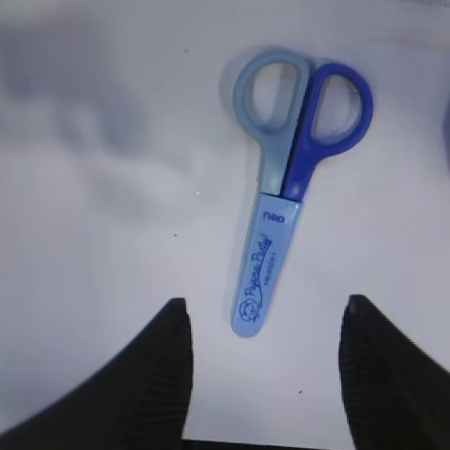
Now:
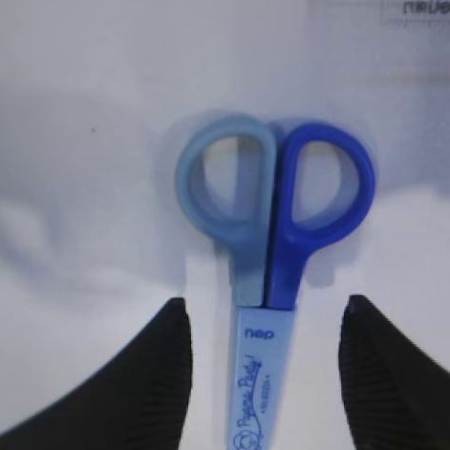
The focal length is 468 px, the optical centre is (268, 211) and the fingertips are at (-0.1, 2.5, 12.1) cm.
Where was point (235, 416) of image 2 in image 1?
[244, 285]
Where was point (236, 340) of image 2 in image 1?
[255, 220]
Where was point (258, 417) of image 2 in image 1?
[261, 288]
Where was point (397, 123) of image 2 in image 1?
[394, 71]
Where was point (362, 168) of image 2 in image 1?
[365, 100]
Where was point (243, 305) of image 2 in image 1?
[265, 192]
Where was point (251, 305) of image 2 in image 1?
[272, 193]
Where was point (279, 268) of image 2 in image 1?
[295, 169]
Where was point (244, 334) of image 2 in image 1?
[262, 216]
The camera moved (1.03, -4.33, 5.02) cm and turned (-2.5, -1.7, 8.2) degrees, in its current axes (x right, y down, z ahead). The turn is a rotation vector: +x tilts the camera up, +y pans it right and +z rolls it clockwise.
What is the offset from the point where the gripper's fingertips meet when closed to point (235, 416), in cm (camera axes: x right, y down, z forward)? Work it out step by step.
Match in image 1: (244, 285)
Lens distortion: small
With the camera's turn undone = (244, 285) rotated by (2.5, 1.7, -8.2) degrees = (267, 266)
Parallax in y = 266 − 416 = -150 px
Pixels from centre = 266 − 211 = 55 px
Depth = (focal length × move down − pixels from centre × move ahead) ÷ parallax = (468 × (-4.33) − 55 × 5.02) ÷ (-150) = (-2026.44 − 276.1) ÷ (-150) = -2302.54 ÷ (-150) = 15.4 cm
Right of the camera = (x − centre x) × depth ÷ focal length = (235 − 268) × 15.4 ÷ 468 = -1.1 cm
Down from the camera = (y − centre y) × depth ÷ focal length = (416 − 211) × 15.4 ÷ 468 = 6.7 cm
From the fingertips = (right, down, depth) − fingertips = (-1.1, 6.7, 15.4) − (-0.1, 2.5, 12.1) = (-1.0, 4.2, 3.3) cm
Would the fingertips close on that exact spot? no
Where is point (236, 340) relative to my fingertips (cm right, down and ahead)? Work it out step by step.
Match in image 1: (255, 220)
Lens distortion: small
With the camera's turn undone = (255, 220) rotated by (2.5, 1.7, -8.2) degrees = (269, 200)
Parallax in y = 200 − 340 = -140 px
Pixels from centre = 200 − 211 = -11 px
Depth = (focal length × move down − pixels from centre × move ahead) ÷ parallax = (468 × (-4.33) − (-11) × 5.02) ÷ (-140) = (-2026.44 − (-55.22)) ÷ (-140) = -1971.22 ÷ (-140) = 14.1 cm
Right of the camera = (x − centre x) × depth ÷ focal length = (236 − 268) × 14.1 ÷ 468 = -1.0 cm
Down from the camera = (y − centre y) × depth ÷ focal length = (340 − 211) × 14.1 ÷ 468 = 3.9 cm
From the fingertips = (right, down, depth) − fingertips = (-1.0, 3.9, 14.1) − (-0.1, 2.5, 12.1) = (-0.9, 1.4, 2.0) cm
Would the fingertips close on that exact spot? no
